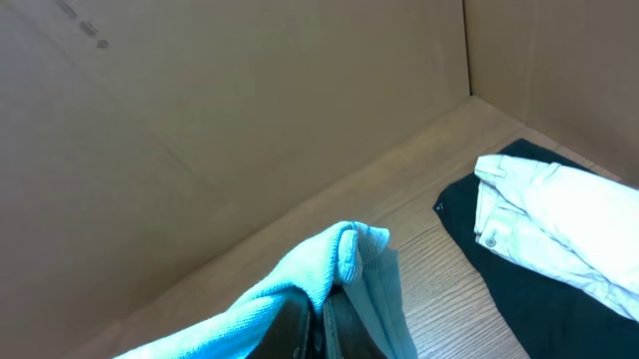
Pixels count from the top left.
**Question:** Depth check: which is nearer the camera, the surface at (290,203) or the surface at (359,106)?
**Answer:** The surface at (359,106)

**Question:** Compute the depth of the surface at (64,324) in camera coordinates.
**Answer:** 0.778 metres

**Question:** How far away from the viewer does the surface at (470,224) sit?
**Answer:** 0.610 metres

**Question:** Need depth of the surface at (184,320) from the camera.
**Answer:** 0.768 metres

